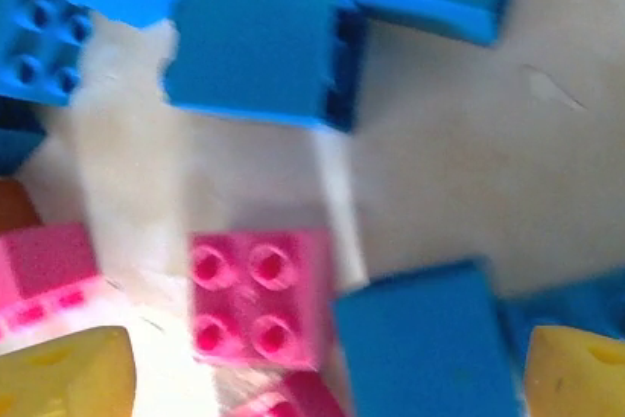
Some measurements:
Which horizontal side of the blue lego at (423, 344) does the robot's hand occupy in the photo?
left
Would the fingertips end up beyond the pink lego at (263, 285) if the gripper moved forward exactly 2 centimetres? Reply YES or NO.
NO
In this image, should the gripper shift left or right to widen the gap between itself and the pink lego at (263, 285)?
right
